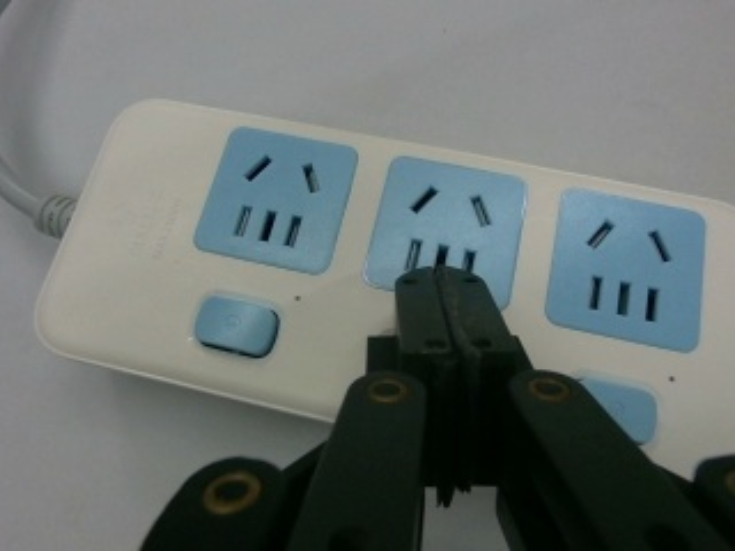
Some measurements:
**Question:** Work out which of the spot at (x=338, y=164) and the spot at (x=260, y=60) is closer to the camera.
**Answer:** spot at (x=338, y=164)

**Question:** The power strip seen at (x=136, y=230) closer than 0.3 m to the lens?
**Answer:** yes

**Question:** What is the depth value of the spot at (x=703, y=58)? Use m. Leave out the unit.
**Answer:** 0.159

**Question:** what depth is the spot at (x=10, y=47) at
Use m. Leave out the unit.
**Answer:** 0.183

